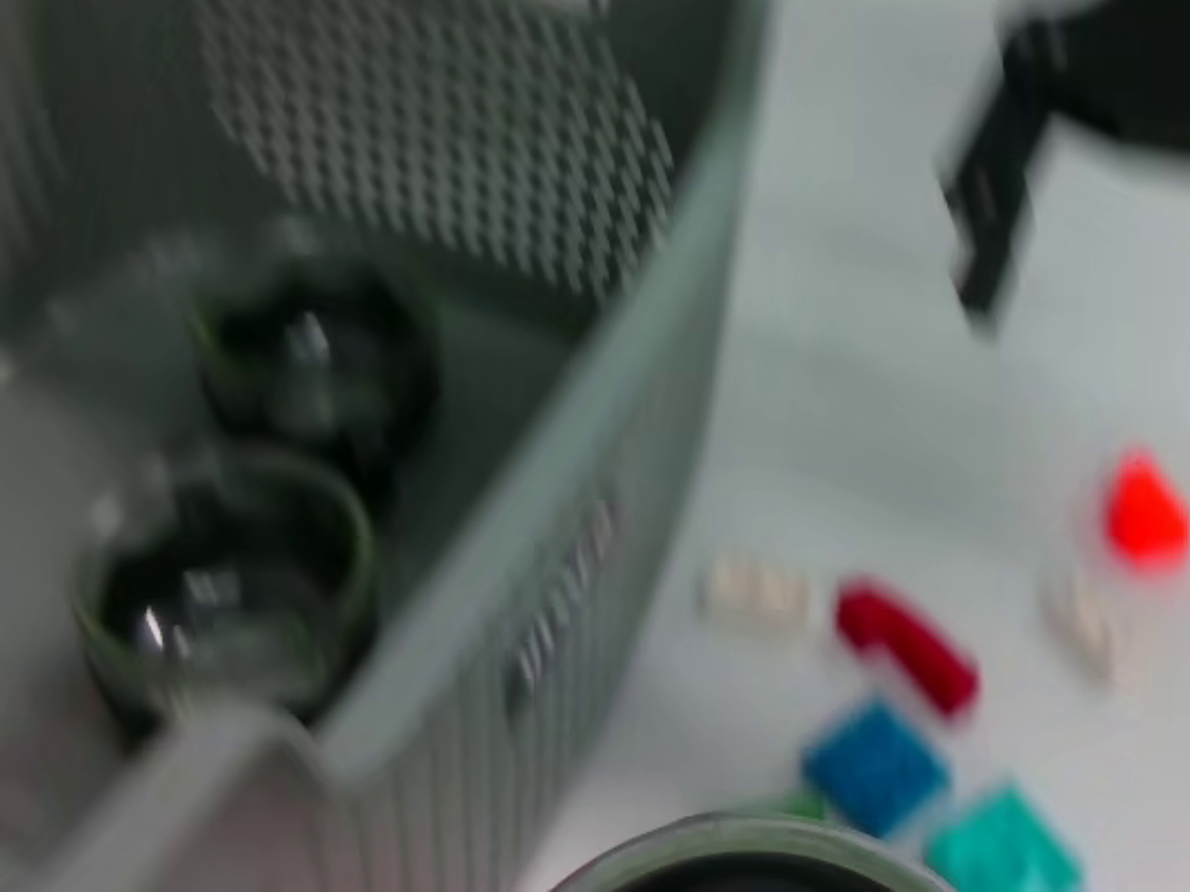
**Question:** Suppose the robot is aiming for the small white block at 748,592 but is positioned above the red block at 1148,519 by mistake. To fix this, should it move left or right?
**Answer:** left

**Question:** After a horizontal mirror of the image, is the red block at 1148,519 found to the left or right of the small white block at 748,592?
**Answer:** left

